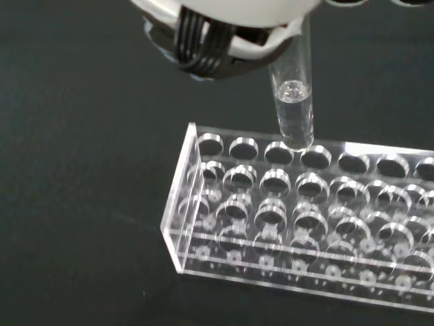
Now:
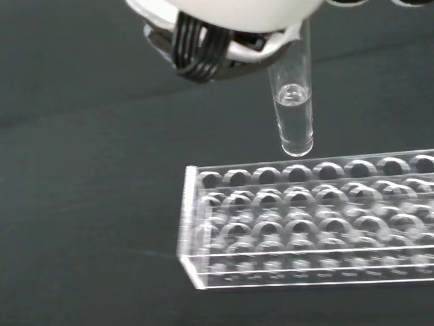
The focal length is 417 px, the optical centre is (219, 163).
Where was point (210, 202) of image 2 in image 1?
[205, 172]
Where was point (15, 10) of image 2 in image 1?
out of view
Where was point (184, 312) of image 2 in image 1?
[155, 295]
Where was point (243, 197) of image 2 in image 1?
[246, 173]
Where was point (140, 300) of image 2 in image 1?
[105, 272]
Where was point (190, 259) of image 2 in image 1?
[173, 235]
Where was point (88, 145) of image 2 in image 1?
[77, 85]
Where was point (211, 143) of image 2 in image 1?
[219, 106]
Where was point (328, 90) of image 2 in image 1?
[363, 69]
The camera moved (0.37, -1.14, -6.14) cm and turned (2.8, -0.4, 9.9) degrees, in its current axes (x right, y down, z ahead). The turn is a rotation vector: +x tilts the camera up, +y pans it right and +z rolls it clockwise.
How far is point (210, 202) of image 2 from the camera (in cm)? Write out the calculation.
Match in image 1: (205, 172)
Lens distortion: small
With the camera's turn undone = (205, 172) rotated by (-2.8, 0.4, -9.9) degrees = (211, 194)
Shift in y = 194 − 202 = -8 px, too small to triangulate
Depth by eye ≈ 41.0 cm
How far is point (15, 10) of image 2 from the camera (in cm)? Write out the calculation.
Match in image 1: out of view, so can't triangulate
Depth by eye ≈ 67.1 cm
